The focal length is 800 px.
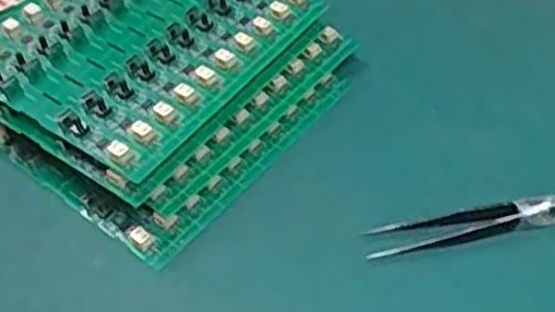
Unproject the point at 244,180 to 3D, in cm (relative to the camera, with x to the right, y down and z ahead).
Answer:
(-1.6, 1.1, 37.3)

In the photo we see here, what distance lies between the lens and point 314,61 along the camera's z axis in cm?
40.7

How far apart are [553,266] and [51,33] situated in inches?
10.17

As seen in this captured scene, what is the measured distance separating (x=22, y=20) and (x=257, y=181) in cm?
15.1

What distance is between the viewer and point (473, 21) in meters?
0.44

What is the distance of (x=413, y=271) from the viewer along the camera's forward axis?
1.098ft

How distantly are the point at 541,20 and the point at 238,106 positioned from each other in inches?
6.93

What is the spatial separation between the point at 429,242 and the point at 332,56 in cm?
12.0

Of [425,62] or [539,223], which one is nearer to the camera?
[539,223]

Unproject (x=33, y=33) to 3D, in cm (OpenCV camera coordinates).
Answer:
(-12.3, -6.2, 40.2)

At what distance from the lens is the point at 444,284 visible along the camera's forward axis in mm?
330

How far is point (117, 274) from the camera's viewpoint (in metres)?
0.34

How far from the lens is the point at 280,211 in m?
0.36

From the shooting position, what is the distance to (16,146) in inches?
15.21

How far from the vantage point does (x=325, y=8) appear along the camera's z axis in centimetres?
41.2

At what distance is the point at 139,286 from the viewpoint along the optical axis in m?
0.34

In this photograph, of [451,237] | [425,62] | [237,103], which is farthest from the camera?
[425,62]

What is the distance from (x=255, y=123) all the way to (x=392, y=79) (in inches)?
3.07

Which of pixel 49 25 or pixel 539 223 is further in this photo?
pixel 49 25

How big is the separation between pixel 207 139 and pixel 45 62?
0.298ft

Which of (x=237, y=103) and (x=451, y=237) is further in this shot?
(x=237, y=103)

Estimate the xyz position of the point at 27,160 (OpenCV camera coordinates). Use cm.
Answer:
(-12.0, 0.2, 38.4)

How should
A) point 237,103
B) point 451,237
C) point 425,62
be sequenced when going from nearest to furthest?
point 451,237
point 237,103
point 425,62
